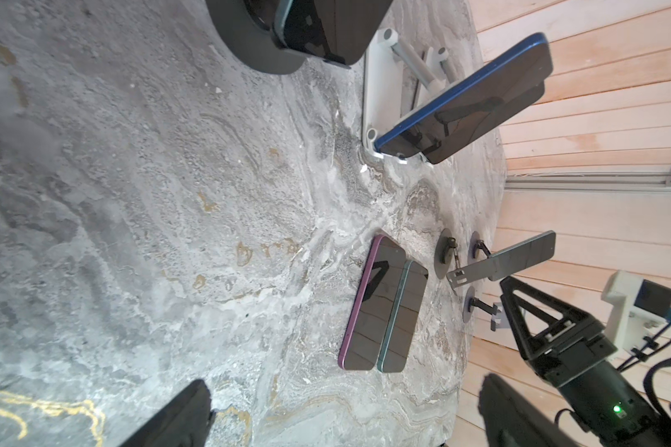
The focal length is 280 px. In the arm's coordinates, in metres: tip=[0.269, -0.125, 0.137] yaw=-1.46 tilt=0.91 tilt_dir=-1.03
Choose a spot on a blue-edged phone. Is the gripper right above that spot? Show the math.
Blue-edged phone: at (479, 105)
Going straight down, the gripper lands at: (186, 302)
Offset right in the image ~ 0.212 m
Offset up in the image ~ 0.136 m
Image right, in the arm's axes = (cos(yaw), sin(yaw)) = (cos(-1.46), sin(-1.46)) = (0.111, -0.994)
Image up, in the arm's axes = (-sin(yaw), cos(yaw)) = (0.994, 0.111)
Move = offset right * image right + offset up * image up = 0.212 * (0.111, -0.994) + 0.136 * (0.994, 0.111) = (0.159, -0.196) m
Target = tip + move = (0.269, -0.125) + (0.159, -0.196) = (0.428, -0.321) m
Length of the move = sqrt(0.159**2 + (-0.196)**2) = 0.252 m
Lined up (within 0.02 m)? 0.252 >= 0.02, so no
